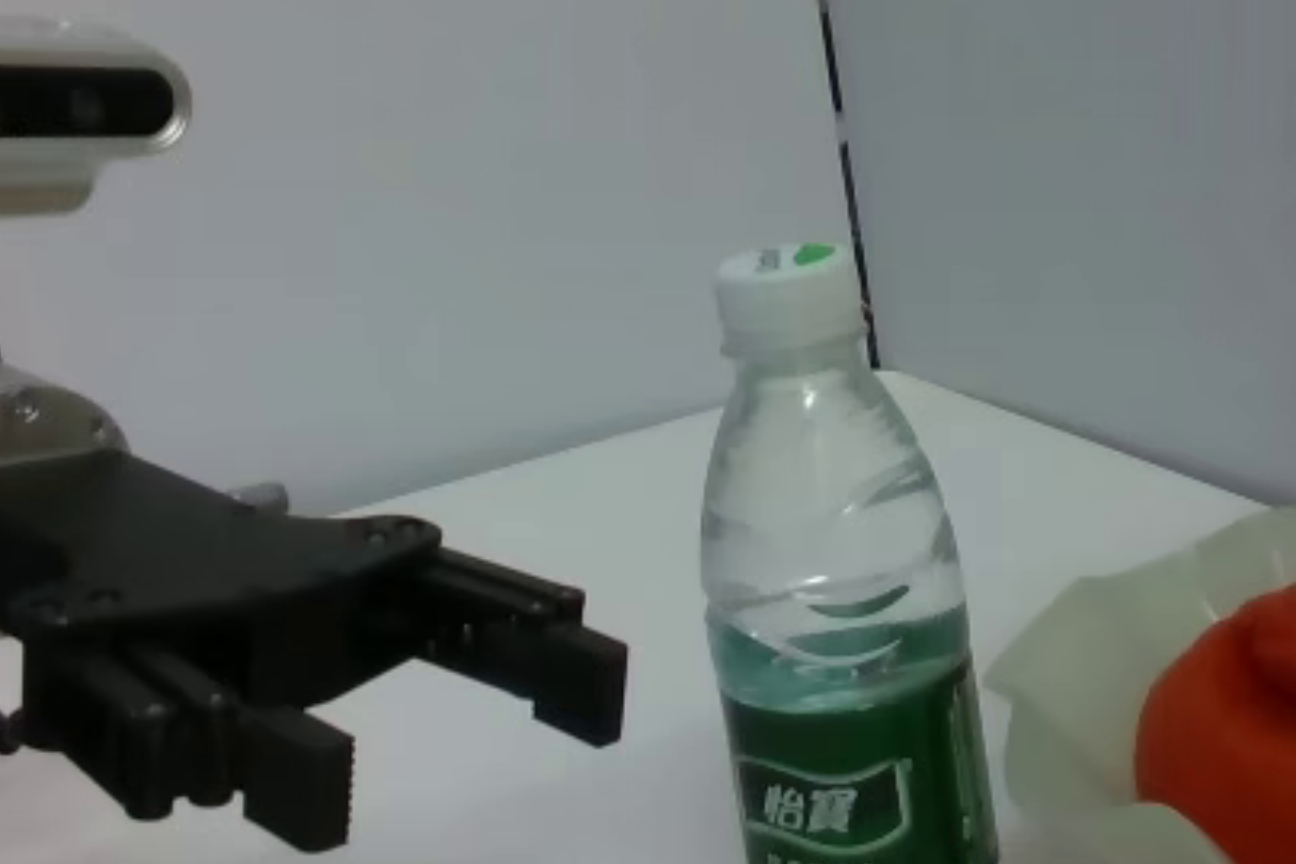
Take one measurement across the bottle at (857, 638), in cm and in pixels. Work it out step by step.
True span ≈ 5.9 cm
Edges: (711, 661), (967, 621)
Span in the image = √((967 − 711)² + (661 − 621)²) = 259 px
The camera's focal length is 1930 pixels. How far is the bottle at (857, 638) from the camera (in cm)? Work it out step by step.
Distance from the camera = focal length × true span / span in the image = 1930 × 5.9 / 259 = 44.0 cm
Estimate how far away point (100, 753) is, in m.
0.35
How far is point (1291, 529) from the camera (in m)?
0.55
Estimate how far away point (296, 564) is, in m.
0.39
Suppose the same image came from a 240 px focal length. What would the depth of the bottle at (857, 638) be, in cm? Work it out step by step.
Distance from the camera = focal length × true span / span in the image = 240 × 5.9 / 259 = 5.5 cm
